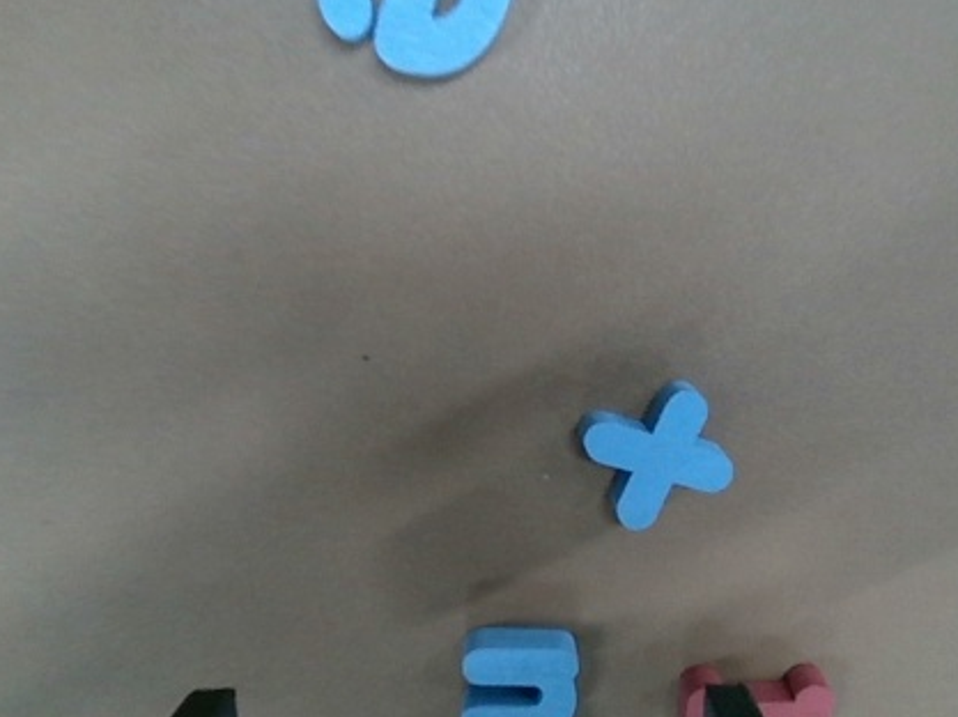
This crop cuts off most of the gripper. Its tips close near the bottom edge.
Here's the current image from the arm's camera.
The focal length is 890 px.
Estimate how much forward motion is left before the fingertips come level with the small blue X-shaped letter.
0.4 inches.
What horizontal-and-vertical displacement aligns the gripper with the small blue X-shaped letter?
Right by 1.4 inches, up by 1.8 inches.
